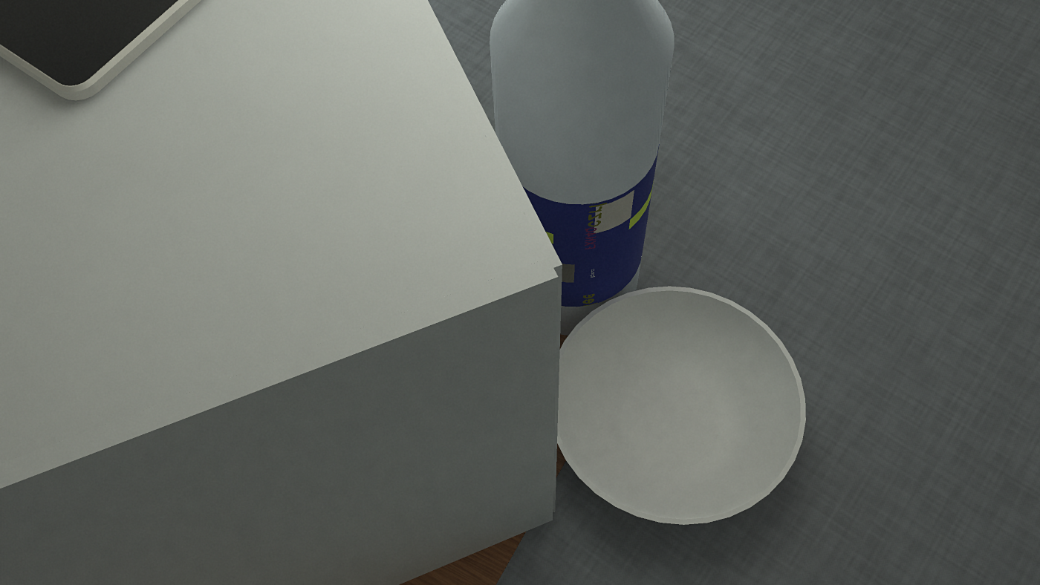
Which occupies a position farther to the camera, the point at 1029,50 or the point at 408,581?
the point at 1029,50

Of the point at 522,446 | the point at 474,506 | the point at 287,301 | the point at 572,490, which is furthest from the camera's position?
the point at 572,490

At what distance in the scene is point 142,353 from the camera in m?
0.38

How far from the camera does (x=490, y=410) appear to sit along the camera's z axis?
46.8cm

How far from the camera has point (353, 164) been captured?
41.4cm

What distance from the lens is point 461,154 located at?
0.41 meters

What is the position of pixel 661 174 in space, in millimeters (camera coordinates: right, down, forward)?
(99, -83, 766)

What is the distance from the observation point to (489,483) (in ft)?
1.80

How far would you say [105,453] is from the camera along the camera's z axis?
365 millimetres

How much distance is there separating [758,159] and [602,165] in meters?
0.26

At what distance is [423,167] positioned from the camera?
1.355 feet

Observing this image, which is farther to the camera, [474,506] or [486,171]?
[474,506]

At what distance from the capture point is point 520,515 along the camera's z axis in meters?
0.61

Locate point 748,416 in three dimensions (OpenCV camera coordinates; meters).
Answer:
(0.139, 0.075, 0.669)

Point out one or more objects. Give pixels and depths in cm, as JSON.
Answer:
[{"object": "bowl", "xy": [678, 405], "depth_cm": 67.8}]

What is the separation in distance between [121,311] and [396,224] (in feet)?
0.33

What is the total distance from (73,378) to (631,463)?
36.8 cm

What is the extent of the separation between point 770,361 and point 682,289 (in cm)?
6.9
